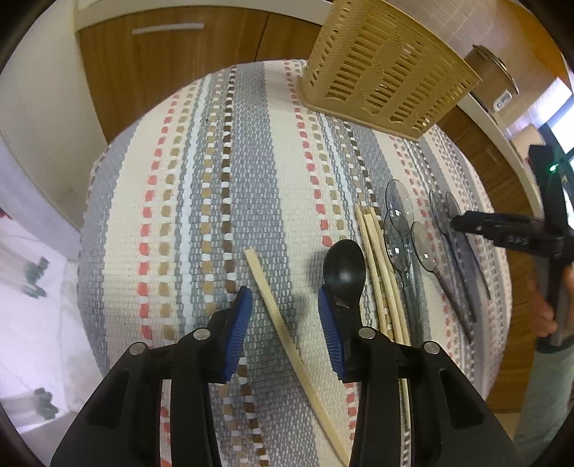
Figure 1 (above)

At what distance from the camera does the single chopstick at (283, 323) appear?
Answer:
12.6 centimeters
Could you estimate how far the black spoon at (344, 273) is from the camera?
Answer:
13.1 centimeters
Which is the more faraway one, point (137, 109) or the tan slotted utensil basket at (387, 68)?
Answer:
point (137, 109)
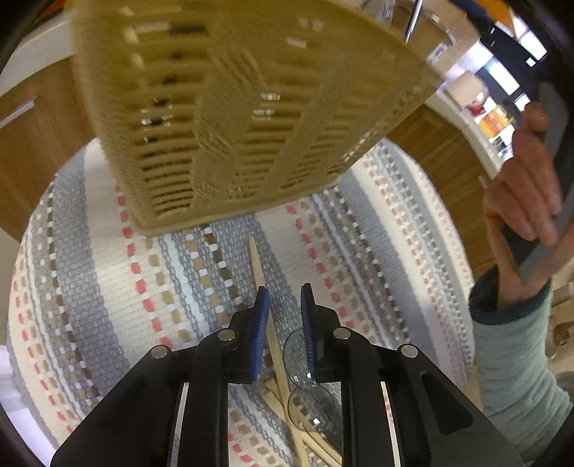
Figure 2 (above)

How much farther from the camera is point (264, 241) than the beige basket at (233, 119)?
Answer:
8.8 centimeters
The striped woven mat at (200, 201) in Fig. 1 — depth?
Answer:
13.9 centimeters
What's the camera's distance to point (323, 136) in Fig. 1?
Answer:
19.3 centimeters
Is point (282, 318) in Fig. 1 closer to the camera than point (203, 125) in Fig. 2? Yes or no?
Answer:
no
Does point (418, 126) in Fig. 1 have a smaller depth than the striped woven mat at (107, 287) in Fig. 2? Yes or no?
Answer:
no
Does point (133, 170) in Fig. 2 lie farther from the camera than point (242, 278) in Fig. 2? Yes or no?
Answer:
no
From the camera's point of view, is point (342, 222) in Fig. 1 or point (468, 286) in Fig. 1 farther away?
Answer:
point (468, 286) in Fig. 1
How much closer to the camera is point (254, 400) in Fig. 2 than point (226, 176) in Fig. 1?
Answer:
3.4 centimeters
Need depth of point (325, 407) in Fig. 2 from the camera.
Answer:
12.9 centimeters
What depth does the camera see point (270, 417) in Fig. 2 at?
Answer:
11.4 centimeters
